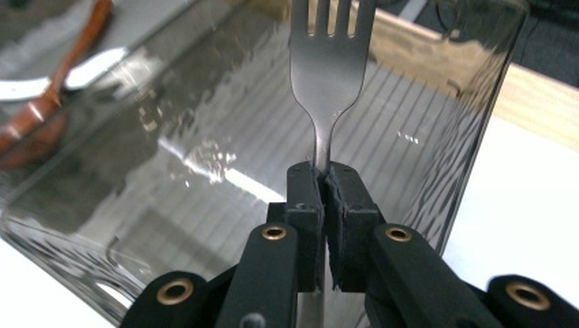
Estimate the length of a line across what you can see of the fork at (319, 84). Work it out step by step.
Actual span ≈ 2.1 cm
Edges: (292, 83), (361, 86)
Span in the image = √((361 − 292)² + (86 − 83)²) = 69 px
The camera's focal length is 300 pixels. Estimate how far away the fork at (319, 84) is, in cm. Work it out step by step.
Depth = focal length × actual span / span in the image = 300 × 2.1 / 69 = 9.1 cm
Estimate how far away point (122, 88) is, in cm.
16.2
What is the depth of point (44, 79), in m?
0.239
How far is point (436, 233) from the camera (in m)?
0.127
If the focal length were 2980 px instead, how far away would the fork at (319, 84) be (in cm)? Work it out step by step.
Depth = focal length × actual span / span in the image = 2980 × 2.1 / 69 = 90.7 cm
